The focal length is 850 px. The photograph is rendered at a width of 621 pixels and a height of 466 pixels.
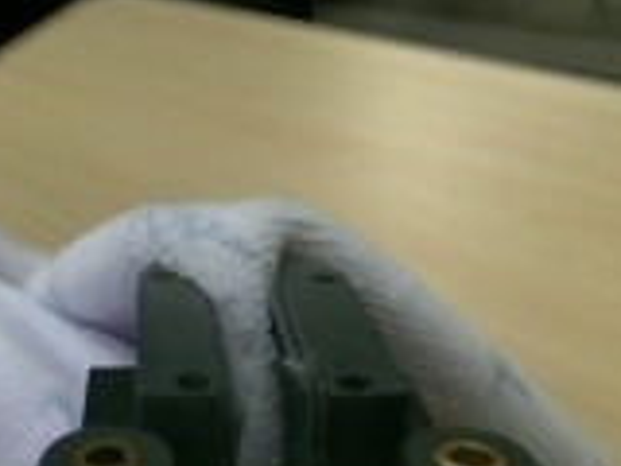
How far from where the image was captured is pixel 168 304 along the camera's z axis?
9.9 cm

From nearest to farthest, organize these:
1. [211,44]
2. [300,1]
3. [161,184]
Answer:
[161,184], [211,44], [300,1]

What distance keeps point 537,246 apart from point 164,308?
320 mm

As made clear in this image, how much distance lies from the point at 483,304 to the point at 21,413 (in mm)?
272

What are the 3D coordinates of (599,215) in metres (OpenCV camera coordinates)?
(0.126, -0.007, 0.405)

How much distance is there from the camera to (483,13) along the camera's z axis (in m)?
1.865

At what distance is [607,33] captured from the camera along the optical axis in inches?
67.79

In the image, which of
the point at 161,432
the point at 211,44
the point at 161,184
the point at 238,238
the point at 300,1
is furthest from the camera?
the point at 300,1

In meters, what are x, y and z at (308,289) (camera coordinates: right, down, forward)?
(-0.001, 0.007, 0.104)

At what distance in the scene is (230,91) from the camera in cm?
54.0

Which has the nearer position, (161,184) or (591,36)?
(161,184)

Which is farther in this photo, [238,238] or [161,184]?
[161,184]

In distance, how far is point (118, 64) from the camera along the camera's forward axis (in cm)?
59.4

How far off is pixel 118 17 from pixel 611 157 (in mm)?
389

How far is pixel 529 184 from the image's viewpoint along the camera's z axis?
42.9cm

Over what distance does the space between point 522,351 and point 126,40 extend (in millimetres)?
397

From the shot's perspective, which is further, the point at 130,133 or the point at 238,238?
the point at 130,133

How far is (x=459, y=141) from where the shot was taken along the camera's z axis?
1.518ft

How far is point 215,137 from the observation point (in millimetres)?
502

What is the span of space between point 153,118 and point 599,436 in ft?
1.074

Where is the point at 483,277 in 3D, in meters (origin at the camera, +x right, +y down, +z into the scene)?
(0.072, 0.020, 0.385)

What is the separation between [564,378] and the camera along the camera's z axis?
1.112ft

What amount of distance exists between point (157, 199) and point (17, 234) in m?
0.083
